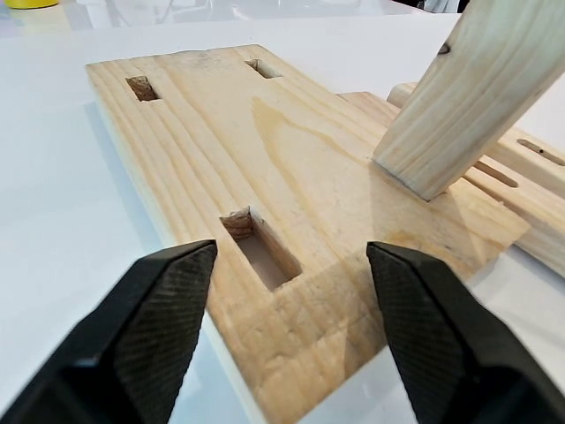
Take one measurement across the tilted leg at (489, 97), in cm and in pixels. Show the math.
True size ≈ 4.2 cm
Edge pixels: (434, 61), (520, 117)
Size in the image = √((520 - 434)² + (117 - 61)²) = 103 px
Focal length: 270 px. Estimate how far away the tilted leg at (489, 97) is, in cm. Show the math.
Distance from the camera = focal length · true size / size in the image = 270 · 4.2 / 103 = 11.0 cm
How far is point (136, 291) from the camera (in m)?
0.061
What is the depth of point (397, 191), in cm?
13.0
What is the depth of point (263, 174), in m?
0.129
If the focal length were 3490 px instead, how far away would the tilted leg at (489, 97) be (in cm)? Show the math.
Distance from the camera = focal length · true size / size in the image = 3490 · 4.2 / 103 = 142.3 cm
